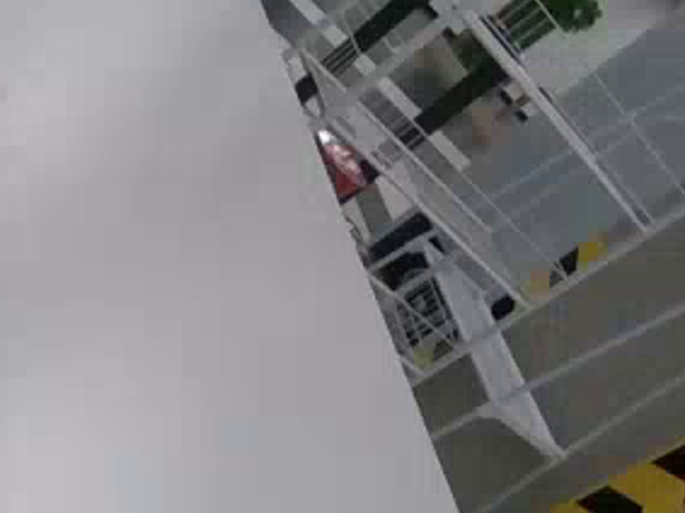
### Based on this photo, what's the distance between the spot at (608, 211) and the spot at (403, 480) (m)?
approximately 2.18 m

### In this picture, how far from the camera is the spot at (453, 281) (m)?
approximately 2.41 m

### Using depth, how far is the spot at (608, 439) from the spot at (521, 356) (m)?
approximately 0.34 m

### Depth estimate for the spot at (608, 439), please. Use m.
approximately 2.27 m

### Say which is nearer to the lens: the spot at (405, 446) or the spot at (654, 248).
the spot at (405, 446)

